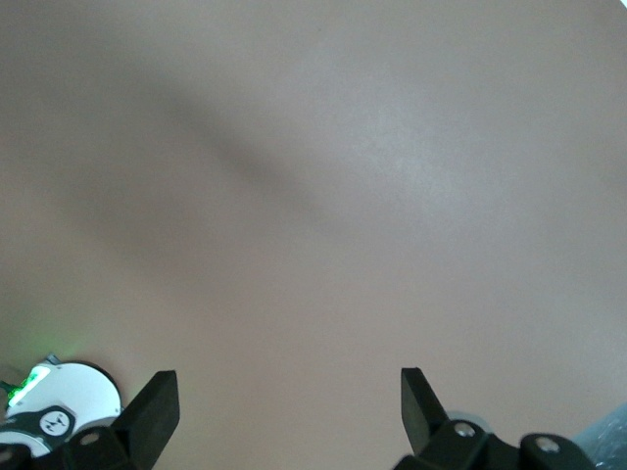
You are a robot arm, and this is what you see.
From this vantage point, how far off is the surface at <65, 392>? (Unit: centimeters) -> About 61.8 centimeters.
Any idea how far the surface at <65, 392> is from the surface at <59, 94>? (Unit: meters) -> They're about 0.469 meters apart.
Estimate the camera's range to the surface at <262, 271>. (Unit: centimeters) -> Estimated at 59.5 centimeters.
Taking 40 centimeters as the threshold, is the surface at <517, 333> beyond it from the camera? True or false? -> True.
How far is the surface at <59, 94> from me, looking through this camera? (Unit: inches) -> I'd say 21.1 inches.
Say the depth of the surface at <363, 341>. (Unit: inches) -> About 24.3 inches.
